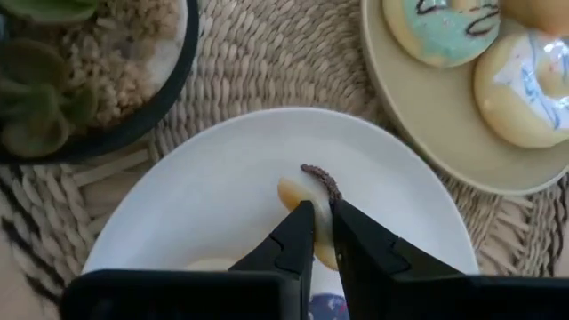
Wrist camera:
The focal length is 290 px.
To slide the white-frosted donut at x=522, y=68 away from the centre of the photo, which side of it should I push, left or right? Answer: left
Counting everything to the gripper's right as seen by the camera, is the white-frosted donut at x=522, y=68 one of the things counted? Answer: yes
